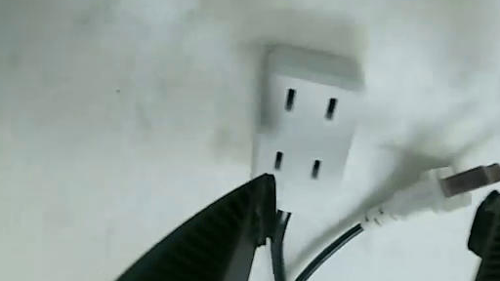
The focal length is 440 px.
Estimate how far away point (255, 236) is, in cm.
12.2
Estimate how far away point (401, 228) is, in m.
0.178
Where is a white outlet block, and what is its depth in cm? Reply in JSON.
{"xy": [312, 89], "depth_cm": 13.5}
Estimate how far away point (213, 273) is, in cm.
9.3
